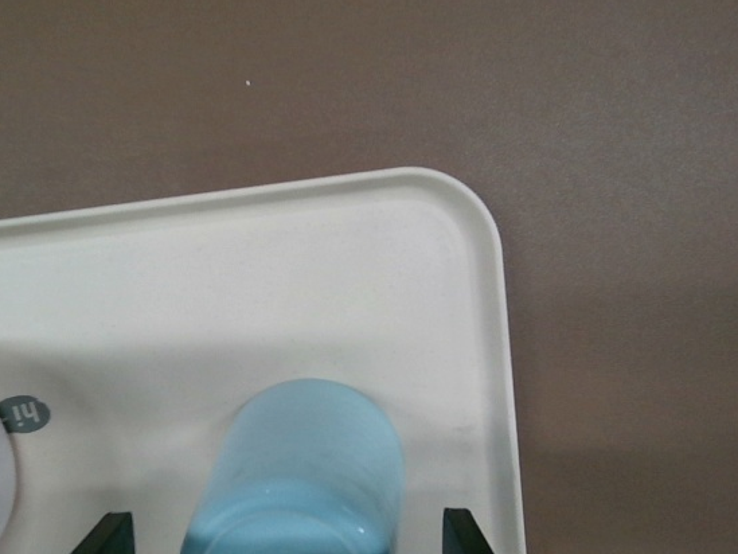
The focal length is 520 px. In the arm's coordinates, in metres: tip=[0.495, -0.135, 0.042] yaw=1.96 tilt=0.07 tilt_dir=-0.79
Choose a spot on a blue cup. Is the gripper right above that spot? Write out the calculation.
Blue cup: at (293, 514)
Going straight down, the gripper lands at: (291, 520)
Error right in the image ~ 0.005 m
Error up in the image ~ 0.021 m
Image right, in the arm's axes = (cos(yaw), sin(yaw)) = (cos(1.96), sin(1.96)) = (-0.379, 0.925)
Image up, in the arm's axes = (-sin(yaw), cos(yaw)) = (-0.925, -0.379)
Move = error right * image right + error up * image up = 0.005 * (-0.379, 0.925) + 0.021 * (-0.925, -0.379) = (-0.021, -0.003) m
New position = tip + move = (0.495, -0.135) + (-0.021, -0.003) = (0.474, -0.138) m
Distance to move = sqrt((-0.021)**2 + (-0.003)**2) = 0.021 m
Lined up (within 0.02 m)? 0.021 >= 0.02, so no
